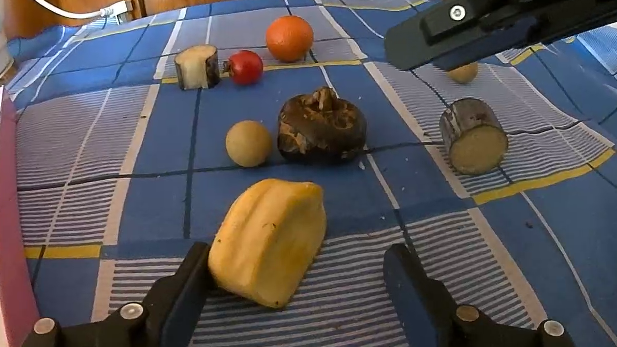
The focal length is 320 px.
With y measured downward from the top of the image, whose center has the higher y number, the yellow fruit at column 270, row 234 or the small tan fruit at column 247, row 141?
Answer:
The yellow fruit.
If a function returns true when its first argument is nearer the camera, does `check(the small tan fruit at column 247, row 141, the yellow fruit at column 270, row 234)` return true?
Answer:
No.
